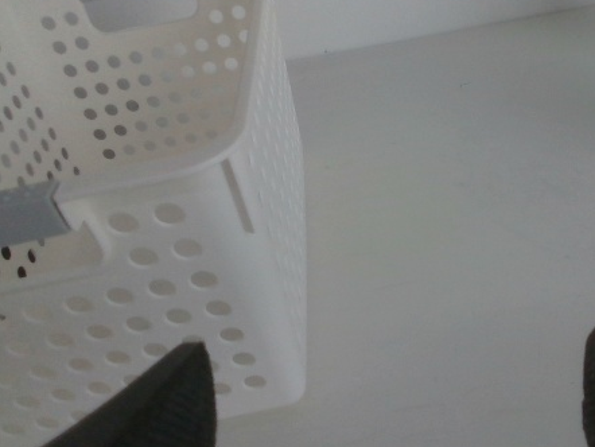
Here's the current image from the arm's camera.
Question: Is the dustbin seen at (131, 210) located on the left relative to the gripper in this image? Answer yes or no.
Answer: yes

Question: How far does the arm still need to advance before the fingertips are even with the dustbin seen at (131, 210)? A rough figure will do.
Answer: ~3 in

